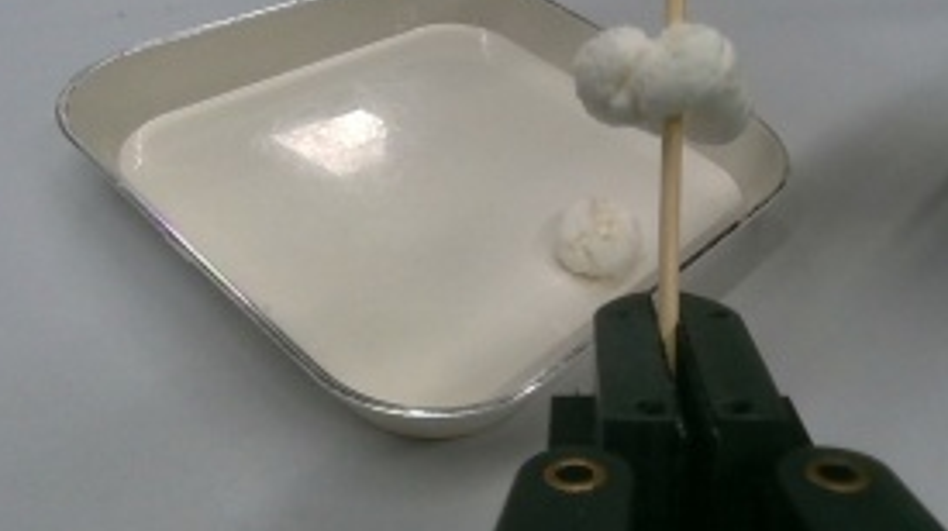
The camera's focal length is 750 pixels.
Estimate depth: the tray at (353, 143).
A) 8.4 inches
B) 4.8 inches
A
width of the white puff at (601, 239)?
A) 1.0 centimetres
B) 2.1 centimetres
B
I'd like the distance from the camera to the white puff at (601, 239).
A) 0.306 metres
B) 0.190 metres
B
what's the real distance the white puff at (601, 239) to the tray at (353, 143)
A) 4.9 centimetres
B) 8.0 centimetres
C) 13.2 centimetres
B
